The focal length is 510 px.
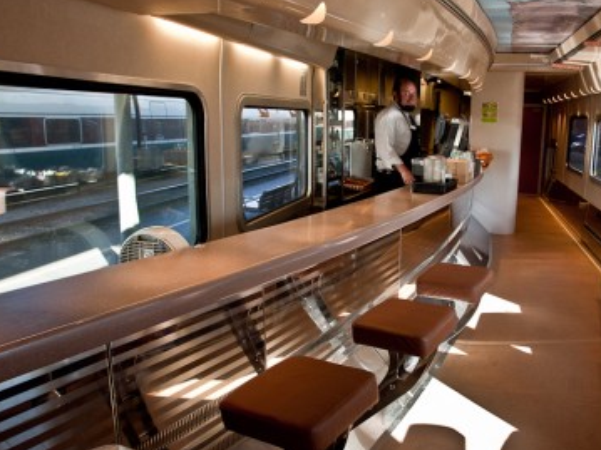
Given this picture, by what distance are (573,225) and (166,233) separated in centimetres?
909

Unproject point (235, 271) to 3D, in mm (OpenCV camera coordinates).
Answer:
(-222, 166, 1890)

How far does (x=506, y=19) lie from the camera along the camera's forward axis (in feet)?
17.2

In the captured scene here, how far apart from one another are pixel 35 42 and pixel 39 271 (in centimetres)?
118

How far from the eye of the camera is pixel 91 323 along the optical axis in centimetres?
147

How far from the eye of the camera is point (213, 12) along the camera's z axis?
2677 mm

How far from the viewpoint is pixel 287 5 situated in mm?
2377

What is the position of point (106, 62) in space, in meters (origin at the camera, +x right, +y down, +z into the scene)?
(-0.94, -0.81, 2.69)

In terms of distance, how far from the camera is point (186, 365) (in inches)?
80.2

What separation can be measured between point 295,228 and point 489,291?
3.65 meters

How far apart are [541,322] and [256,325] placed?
11.3 ft

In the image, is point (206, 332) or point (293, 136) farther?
point (293, 136)

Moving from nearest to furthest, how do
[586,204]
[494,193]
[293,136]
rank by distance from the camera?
[293,136]
[494,193]
[586,204]

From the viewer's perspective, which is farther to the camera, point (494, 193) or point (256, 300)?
point (494, 193)

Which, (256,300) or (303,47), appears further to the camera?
(303,47)

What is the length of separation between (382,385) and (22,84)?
2.31 m

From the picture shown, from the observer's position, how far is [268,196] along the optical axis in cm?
468

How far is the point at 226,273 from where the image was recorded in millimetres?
1874

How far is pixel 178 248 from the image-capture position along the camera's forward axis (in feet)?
7.70

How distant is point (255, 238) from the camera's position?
2.44 m

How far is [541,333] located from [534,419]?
58.7 inches

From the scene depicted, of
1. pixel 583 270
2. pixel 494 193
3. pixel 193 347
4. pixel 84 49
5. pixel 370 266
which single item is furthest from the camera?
pixel 494 193

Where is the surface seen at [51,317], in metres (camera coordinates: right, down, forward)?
(-0.65, 0.24, 1.49)
